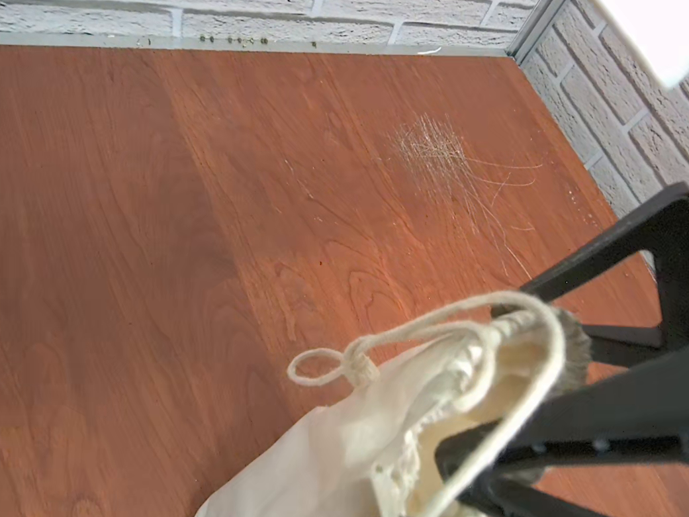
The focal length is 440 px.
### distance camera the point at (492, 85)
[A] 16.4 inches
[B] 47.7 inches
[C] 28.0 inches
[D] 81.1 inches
[C]

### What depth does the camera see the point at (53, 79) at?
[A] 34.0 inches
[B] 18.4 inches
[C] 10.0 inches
[B]

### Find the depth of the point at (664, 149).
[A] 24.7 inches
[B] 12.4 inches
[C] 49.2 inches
[A]

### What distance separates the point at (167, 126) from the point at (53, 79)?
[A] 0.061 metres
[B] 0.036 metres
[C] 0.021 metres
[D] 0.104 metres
[D]

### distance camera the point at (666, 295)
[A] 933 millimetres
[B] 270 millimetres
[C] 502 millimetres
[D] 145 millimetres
[D]

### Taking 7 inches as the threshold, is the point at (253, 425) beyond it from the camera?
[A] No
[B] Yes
[B]

